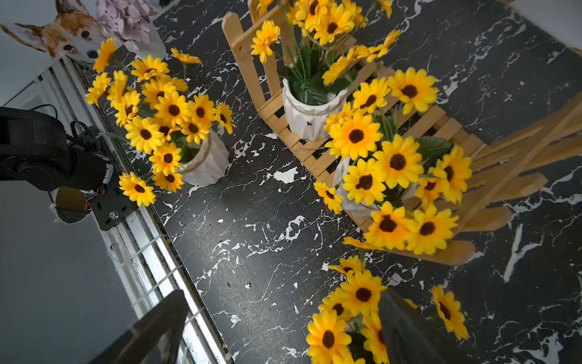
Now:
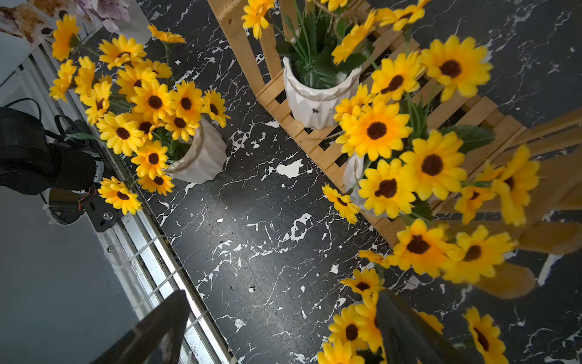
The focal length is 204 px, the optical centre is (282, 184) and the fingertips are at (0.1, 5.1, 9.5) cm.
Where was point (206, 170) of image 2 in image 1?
[211, 173]
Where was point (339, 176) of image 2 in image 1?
[329, 181]
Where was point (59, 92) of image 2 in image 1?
[94, 98]
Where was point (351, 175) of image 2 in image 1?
[339, 178]
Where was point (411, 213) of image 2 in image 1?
[383, 201]
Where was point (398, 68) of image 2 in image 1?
[372, 89]
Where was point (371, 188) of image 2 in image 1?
[353, 182]
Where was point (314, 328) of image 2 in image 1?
[306, 323]
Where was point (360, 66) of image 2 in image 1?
[346, 88]
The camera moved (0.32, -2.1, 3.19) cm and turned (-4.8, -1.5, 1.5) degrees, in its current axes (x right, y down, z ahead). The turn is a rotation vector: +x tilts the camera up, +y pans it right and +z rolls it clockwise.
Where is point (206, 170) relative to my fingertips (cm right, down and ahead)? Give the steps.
Match in image 1: (211, 173)
Lens distortion: small
Without the rotation = (211, 173) rotated by (4.8, 1.5, -1.5) degrees = (216, 158)
Disparity in y = 158 - 170 = -12 px
Pixels from centre = 158 - 184 = -26 px
Depth = (focal length * move down - pixels from centre * move ahead) / disparity = (204 * (-2.1) - (-26) * 3.19) / (-12) = (-428.4 - (-82.94)) / (-12) = -345.46 / (-12) = 28.8 cm
Right of the camera = (x - centre x) * depth / focal length = (206 - 282) * 28.8 / 204 = -10.7 cm
Down from the camera = (y - centre y) * depth / focal length = (170 - 184) * 28.8 / 204 = -2.0 cm
From the fingertips = (right, down, depth) - fingertips = (-10.7, -2.0, 28.8) - (0.1, 5.1, 9.5) = (-10.8, -7.1, 19.3) cm
Between the fingers? no
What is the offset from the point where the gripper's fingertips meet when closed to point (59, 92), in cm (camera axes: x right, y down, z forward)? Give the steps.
Match in image 1: (94, 98)
Lens distortion: small
Without the rotation = (94, 98) rotated by (4.8, 1.5, -1.5) degrees = (94, 85)
Disparity in x = 94 - 59 = 35 px
Pixels from centre = 94 - 282 = -188 px
Depth = (focal length * move right - pixels from centre * move ahead) / disparity = (204 * 0.32 - (-188) * 3.19) / 35 = (65.28 - (-599.72)) / 35 = 665 / 35 = 19.0 cm
Right of the camera ≈ -20.9 cm
Down from the camera ≈ -8.0 cm
From the fingertips = (right, down, depth) - fingertips = (-20.9, -8.0, 19.0) - (0.1, 5.1, 9.5) = (-21.0, -13.1, 9.5) cm
Between the fingers? no
